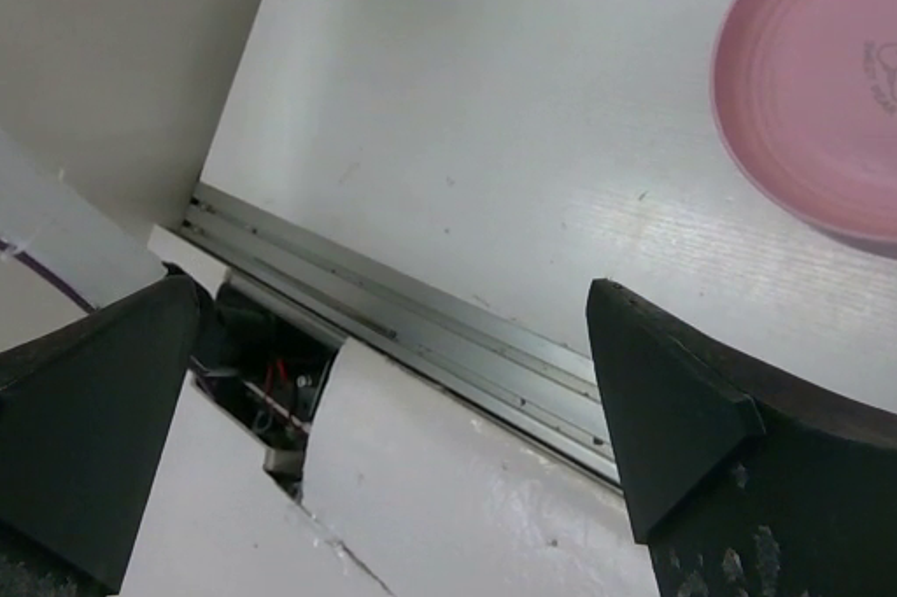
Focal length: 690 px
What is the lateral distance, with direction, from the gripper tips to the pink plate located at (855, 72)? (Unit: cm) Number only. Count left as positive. -24.0
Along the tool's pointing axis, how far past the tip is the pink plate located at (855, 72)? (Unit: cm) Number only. 20.9
